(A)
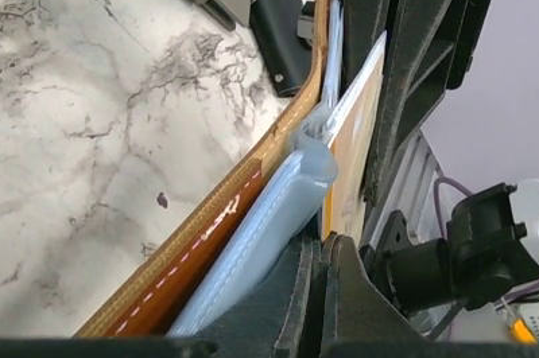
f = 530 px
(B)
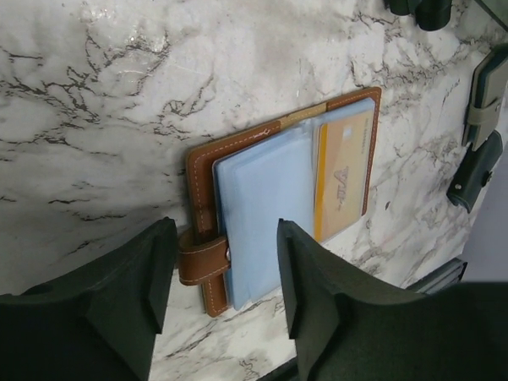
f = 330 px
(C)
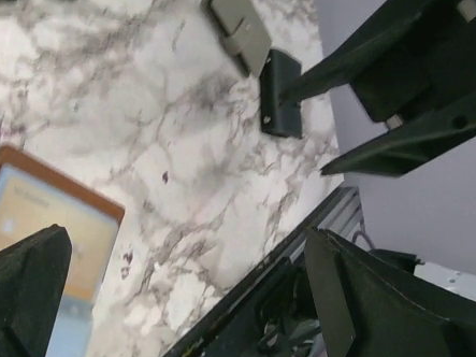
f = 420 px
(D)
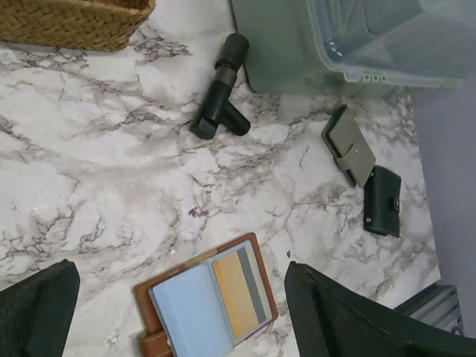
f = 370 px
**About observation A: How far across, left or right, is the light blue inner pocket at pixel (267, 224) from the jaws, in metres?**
0.008m to the left

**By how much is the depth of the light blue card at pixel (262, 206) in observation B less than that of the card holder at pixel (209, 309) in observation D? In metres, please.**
0.190m

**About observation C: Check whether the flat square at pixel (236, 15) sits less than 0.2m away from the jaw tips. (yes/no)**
No

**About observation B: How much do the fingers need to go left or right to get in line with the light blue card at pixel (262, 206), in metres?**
0.018m to the right

